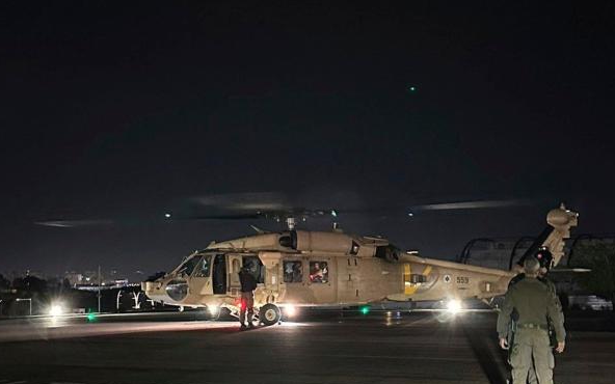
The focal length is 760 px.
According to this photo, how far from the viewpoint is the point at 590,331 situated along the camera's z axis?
25.4m

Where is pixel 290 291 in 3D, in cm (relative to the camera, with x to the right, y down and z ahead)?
(-68, 395, 3018)

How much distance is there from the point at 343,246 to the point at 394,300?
3794mm

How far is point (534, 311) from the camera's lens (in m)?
9.36

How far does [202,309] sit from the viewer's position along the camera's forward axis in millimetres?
50270

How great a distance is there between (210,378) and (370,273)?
18.3 metres

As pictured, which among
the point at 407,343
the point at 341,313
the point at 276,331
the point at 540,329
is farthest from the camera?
the point at 341,313

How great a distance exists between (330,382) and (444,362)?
3.72 meters

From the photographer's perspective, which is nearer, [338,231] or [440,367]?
[440,367]

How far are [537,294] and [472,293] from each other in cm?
2481

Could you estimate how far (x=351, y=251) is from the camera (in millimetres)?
31389

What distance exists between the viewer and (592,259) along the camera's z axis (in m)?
63.6

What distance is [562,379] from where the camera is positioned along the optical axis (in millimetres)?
13229

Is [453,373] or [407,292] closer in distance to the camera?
[453,373]

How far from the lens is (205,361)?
16780mm

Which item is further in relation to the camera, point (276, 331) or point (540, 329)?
point (276, 331)

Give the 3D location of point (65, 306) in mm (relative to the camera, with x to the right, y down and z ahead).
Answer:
(-18804, 8977, 59518)

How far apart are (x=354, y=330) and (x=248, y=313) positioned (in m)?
4.40

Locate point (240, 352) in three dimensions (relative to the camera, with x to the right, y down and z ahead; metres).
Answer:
(-1.65, 3.98, 18.76)

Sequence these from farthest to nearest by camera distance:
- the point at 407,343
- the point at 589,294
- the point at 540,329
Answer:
the point at 589,294, the point at 407,343, the point at 540,329

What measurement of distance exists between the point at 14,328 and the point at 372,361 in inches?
759

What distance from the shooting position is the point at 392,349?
1917cm

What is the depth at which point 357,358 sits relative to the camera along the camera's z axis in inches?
674
